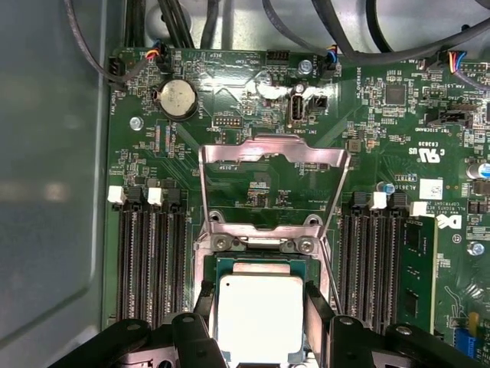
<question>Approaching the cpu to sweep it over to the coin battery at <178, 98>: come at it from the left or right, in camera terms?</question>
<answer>right</answer>
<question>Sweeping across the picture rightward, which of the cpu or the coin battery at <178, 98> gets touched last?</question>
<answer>the cpu</answer>
